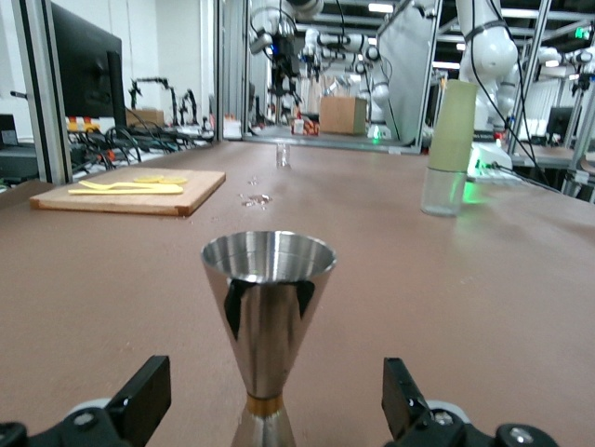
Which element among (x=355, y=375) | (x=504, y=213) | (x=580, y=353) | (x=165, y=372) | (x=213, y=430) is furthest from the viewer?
(x=504, y=213)

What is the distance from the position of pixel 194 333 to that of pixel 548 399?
244 millimetres

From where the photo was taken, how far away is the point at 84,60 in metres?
1.196

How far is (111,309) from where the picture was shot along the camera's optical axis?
0.970 feet

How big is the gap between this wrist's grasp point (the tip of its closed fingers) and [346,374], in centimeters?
9.2

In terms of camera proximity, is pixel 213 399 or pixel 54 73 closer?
pixel 213 399

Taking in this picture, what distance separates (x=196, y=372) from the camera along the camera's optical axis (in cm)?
23.2

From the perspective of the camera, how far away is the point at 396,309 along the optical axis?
12.85 inches

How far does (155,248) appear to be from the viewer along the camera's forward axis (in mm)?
430

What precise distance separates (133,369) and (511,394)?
0.805ft

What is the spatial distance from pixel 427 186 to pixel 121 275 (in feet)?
1.754

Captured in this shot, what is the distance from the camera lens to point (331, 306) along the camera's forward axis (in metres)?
0.323

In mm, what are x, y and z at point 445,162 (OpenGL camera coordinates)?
(256, 115, -633)

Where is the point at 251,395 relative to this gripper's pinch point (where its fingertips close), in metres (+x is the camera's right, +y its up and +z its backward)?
(-0.012, -0.015, 0.000)

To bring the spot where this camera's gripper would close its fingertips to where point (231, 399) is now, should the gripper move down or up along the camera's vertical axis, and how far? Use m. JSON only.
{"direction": "down", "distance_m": 0.039}

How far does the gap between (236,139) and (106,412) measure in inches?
90.38

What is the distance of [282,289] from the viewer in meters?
0.135

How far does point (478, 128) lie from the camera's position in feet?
3.494

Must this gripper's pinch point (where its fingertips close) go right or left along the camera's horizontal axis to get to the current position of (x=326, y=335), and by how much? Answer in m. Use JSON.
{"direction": "right", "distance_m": 0.031}

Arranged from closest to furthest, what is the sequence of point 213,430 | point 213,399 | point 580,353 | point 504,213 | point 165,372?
1. point 165,372
2. point 213,430
3. point 213,399
4. point 580,353
5. point 504,213

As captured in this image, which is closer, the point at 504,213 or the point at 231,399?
the point at 231,399

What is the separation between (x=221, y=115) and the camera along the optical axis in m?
1.785

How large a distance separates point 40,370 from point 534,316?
1.289ft

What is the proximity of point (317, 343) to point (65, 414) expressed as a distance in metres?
0.161

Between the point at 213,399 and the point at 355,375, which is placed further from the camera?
the point at 355,375

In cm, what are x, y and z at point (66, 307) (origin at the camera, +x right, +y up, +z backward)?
(-19.3, -6.6, -29.4)

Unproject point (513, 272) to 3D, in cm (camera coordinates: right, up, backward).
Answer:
(25.3, -5.3, -42.5)
